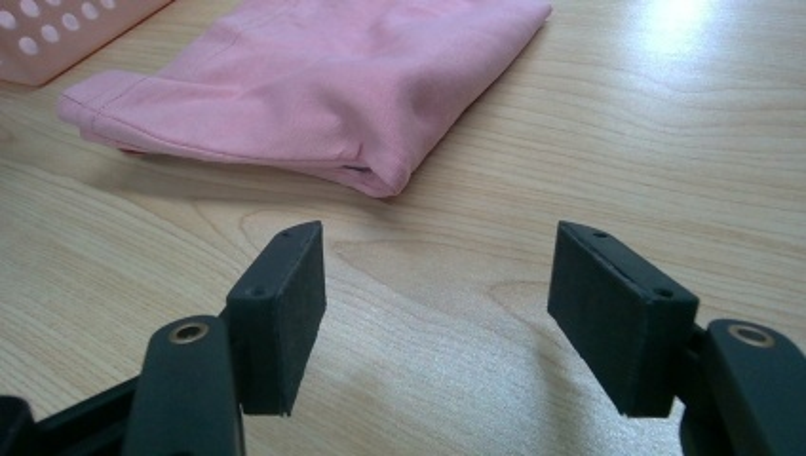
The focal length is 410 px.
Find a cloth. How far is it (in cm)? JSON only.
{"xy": [324, 76], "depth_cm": 14.9}
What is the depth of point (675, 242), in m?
0.131
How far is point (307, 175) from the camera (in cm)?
17.3
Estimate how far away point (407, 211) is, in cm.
15.4
